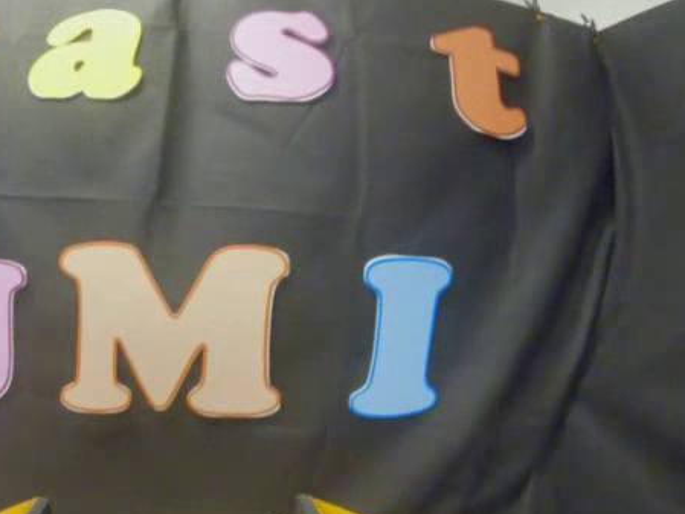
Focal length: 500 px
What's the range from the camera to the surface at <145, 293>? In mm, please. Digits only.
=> 682
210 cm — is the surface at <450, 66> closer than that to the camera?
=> Yes.
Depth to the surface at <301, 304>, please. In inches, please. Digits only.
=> 29.6
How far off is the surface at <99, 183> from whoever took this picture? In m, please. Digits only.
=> 0.704
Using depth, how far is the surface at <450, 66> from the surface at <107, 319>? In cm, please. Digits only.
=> 84.1
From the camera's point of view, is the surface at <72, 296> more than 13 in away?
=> Yes.
